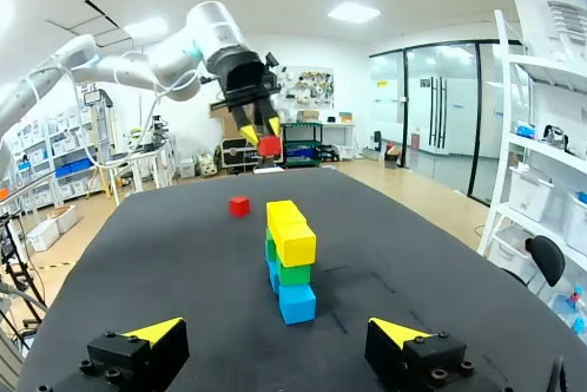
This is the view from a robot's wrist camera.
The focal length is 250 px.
Q1. If a ripple spread out evenly in all directions from the camera, which object would it pass first, the red cube at (237, 204) or the yellow cube at (295, 240)?
A1. the yellow cube

Q2. First claim: the red cube at (237, 204) is nearer the camera than the yellow cube at (295, 240). Second claim: the yellow cube at (295, 240) is nearer the camera than the red cube at (237, 204). Which is false, the first claim or the second claim?
A2. the first claim

